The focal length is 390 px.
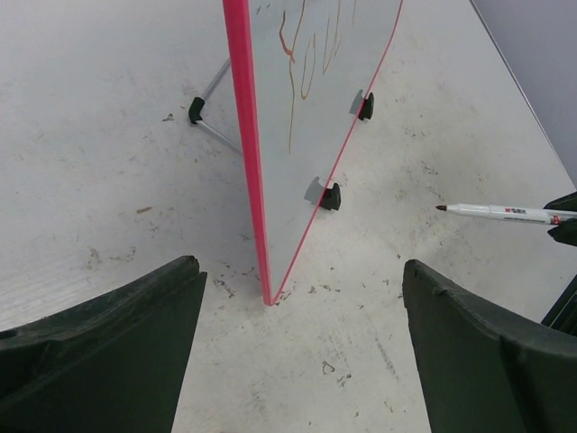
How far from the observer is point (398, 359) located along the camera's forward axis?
397mm

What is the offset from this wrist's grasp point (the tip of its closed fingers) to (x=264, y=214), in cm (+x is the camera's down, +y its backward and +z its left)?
(-2.0, -4.8, 1.6)

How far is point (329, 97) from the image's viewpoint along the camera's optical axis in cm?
25.8

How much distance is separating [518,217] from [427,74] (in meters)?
0.398

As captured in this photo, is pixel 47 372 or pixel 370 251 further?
pixel 370 251

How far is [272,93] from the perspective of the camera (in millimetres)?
147

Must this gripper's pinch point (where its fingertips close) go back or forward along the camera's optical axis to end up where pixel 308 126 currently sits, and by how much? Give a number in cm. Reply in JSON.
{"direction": "forward", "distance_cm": 7.8}

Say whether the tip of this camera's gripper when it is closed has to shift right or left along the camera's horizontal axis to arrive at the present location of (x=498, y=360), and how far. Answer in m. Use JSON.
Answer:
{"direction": "right", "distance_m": 0.033}

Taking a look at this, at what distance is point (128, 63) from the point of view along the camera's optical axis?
0.361m

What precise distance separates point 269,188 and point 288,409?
0.228 metres

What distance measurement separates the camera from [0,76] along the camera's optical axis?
31.0 cm

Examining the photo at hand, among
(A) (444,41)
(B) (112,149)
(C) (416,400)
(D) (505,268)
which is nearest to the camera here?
(B) (112,149)

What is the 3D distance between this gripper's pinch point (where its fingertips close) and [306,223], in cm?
20.1

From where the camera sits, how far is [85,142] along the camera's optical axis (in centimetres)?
32.3

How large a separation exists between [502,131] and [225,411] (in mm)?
600

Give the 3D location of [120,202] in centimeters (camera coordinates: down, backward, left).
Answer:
(-1.1, -32.1, 13.4)

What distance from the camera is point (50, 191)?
300mm

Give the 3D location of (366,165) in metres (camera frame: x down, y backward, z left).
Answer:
(-0.061, -0.461, -0.093)

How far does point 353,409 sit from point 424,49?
522 mm

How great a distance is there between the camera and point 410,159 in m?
0.501

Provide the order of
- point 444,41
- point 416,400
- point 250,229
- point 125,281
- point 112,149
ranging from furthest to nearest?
1. point 444,41
2. point 416,400
3. point 250,229
4. point 112,149
5. point 125,281

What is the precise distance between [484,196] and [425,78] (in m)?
0.195

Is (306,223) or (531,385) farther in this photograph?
(306,223)

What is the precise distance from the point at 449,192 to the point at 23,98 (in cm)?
47.3

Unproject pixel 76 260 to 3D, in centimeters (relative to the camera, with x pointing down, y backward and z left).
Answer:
(3.2, -29.4, 15.5)

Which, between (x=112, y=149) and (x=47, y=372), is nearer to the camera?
(x=47, y=372)

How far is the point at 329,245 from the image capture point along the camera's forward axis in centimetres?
40.1
